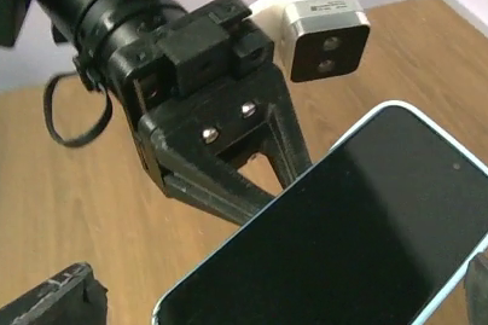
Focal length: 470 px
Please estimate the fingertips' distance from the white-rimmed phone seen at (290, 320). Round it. Estimated at 3 inches.
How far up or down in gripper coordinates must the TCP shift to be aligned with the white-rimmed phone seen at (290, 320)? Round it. It's 3 inches down.
